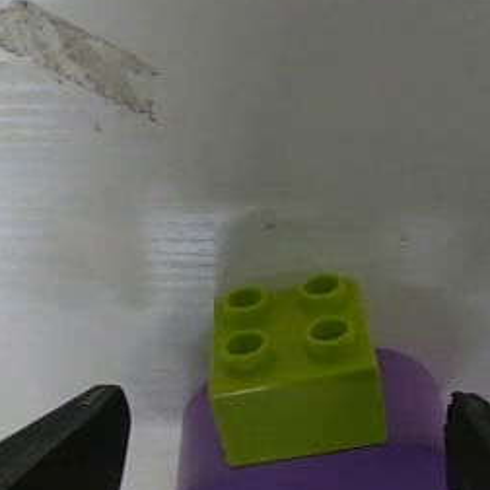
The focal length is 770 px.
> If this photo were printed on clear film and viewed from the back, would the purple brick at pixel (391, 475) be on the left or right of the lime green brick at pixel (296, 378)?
left
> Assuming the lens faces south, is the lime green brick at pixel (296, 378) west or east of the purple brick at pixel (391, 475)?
east
